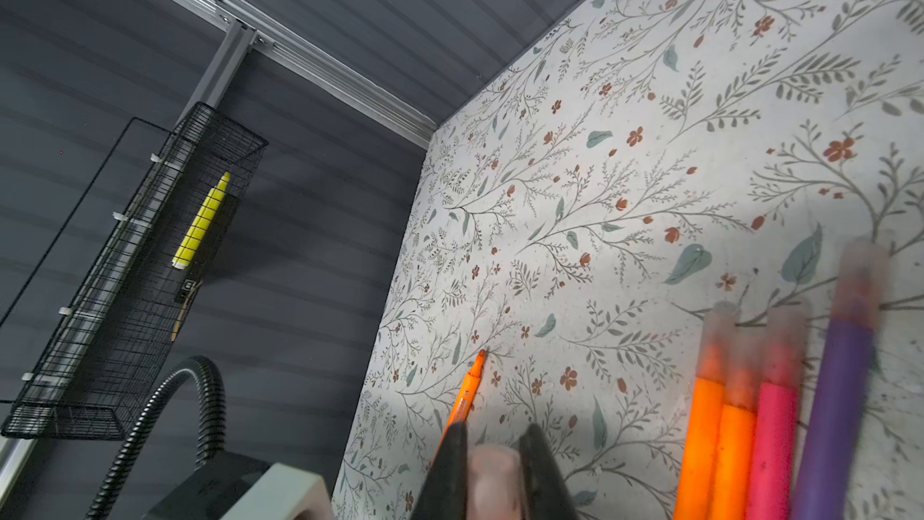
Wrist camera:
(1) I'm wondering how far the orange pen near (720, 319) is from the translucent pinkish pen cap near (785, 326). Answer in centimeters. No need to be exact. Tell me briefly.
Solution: roughly 3 cm
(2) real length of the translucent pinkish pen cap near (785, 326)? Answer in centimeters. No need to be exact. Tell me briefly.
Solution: 4 cm, roughly.
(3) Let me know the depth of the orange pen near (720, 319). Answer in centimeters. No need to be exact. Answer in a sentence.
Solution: It's about 21 cm away.
